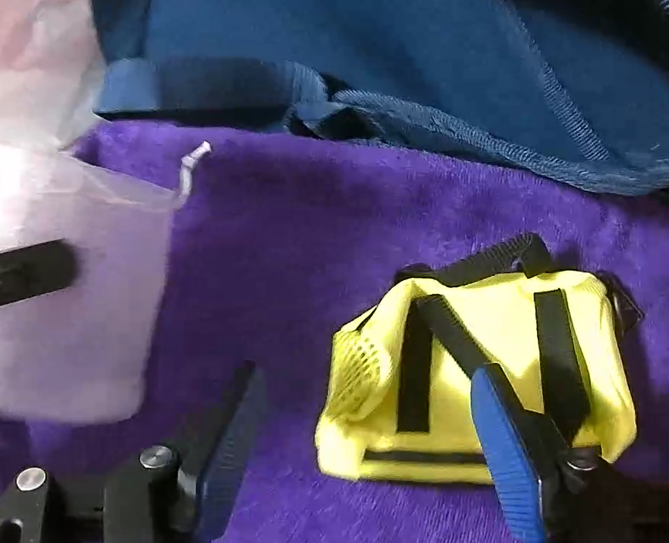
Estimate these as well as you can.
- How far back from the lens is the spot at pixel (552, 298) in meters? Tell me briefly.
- About 0.142 m from the camera.
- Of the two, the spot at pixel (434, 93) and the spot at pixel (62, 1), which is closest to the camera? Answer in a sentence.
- It looks like the spot at pixel (434, 93) is nearer.
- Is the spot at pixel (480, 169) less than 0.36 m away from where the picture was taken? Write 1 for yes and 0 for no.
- 1
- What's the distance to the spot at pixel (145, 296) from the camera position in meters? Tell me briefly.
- Estimated at 0.179 m.
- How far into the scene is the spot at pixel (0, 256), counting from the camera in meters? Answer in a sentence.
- It's 0.128 m away.
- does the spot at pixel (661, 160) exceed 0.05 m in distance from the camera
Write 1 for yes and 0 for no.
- 1
